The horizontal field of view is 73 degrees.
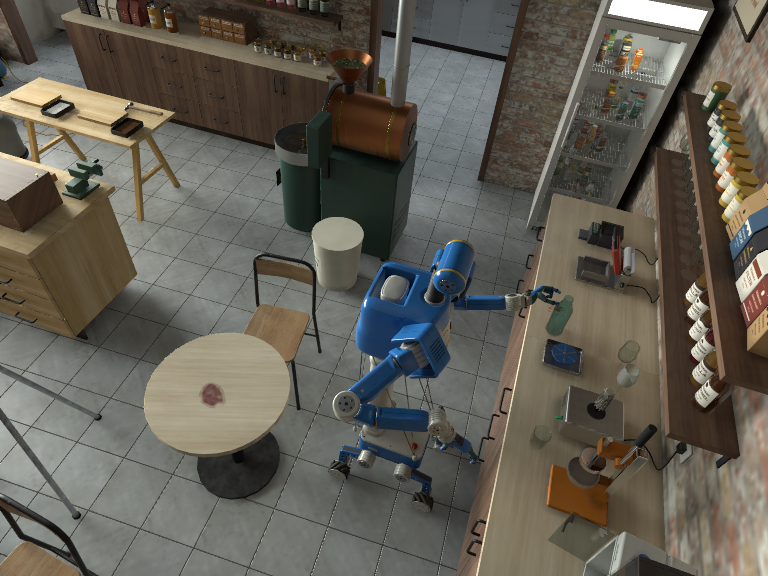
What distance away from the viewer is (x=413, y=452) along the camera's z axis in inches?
107.38

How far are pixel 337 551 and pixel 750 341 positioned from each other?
6.981 ft

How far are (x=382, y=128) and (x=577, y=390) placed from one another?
2.077 m

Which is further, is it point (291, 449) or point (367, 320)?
point (291, 449)

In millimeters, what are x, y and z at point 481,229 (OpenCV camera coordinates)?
(857, -514, 4574)

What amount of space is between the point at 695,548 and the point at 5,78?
7.094 metres

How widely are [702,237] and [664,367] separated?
1.619ft

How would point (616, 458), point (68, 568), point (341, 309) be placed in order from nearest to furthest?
1. point (616, 458)
2. point (68, 568)
3. point (341, 309)

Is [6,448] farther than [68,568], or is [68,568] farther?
[6,448]

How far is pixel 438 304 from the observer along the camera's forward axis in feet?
6.537

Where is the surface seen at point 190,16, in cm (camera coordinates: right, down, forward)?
(-183.3, -257.2, 493.0)

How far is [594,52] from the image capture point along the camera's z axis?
3422 mm

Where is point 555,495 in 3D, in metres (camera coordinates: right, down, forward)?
(0.668, 0.808, 2.028)

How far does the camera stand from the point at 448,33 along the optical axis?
23.017 ft

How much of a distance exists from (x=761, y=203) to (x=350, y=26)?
3.717m

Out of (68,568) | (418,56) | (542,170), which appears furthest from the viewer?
(418,56)

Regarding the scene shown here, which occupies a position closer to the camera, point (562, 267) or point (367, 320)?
point (367, 320)

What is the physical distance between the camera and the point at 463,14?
679.4cm

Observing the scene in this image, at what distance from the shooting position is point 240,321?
12.042 ft

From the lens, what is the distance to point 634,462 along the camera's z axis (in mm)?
1756

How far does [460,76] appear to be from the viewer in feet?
21.885

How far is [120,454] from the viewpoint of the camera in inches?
116.14

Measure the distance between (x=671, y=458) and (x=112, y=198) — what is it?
176.59 inches
